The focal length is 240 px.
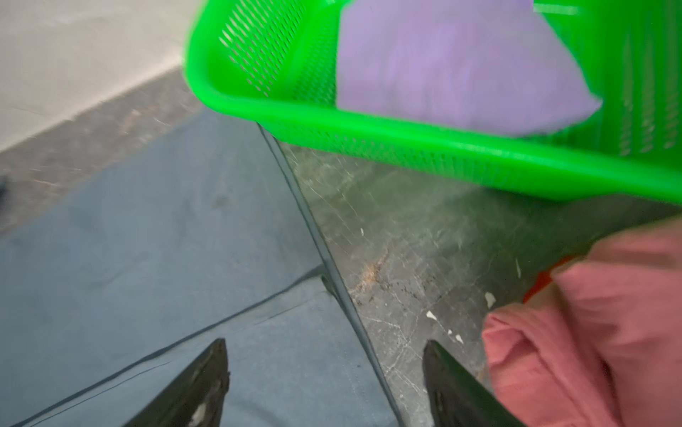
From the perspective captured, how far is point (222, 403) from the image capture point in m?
0.087

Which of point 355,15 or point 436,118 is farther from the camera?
point 355,15

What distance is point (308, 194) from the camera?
24.3 centimetres

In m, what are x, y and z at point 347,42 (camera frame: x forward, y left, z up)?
(0.252, -0.022, 0.169)

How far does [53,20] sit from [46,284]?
27.8 cm

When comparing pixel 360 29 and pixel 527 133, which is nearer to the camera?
pixel 527 133

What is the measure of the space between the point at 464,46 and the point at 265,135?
0.678 ft

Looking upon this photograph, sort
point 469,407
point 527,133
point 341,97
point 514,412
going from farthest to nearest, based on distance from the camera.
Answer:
1. point 341,97
2. point 527,133
3. point 514,412
4. point 469,407

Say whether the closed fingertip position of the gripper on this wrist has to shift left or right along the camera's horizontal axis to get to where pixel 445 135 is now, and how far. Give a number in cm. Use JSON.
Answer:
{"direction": "right", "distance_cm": 6.3}

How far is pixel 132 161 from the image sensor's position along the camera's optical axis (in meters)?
0.295

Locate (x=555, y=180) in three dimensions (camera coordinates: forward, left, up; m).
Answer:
(0.151, -0.145, 0.020)

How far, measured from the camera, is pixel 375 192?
23.0cm

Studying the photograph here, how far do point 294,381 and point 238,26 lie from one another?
0.295 meters

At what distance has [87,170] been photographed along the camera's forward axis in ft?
1.000

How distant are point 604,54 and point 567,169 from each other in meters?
0.208

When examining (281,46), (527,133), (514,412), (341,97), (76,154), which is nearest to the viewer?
(514,412)

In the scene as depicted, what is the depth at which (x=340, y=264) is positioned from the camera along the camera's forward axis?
218 mm

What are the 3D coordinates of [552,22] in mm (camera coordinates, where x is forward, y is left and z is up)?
(242, -228, 180)

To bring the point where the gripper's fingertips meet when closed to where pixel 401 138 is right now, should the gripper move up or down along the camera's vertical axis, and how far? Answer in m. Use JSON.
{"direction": "up", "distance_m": 0.089}

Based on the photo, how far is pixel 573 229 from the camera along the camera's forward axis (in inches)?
7.59

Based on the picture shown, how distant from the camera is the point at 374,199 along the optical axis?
9.00 inches

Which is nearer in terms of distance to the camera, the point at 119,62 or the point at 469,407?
the point at 469,407

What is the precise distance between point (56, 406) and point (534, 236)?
45.8cm

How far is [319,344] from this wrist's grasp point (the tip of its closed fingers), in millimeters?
120

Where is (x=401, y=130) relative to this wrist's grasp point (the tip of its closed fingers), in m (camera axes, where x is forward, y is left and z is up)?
(0.037, -0.041, 0.093)

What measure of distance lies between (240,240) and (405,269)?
0.525 feet

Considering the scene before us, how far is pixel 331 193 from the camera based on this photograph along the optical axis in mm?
238
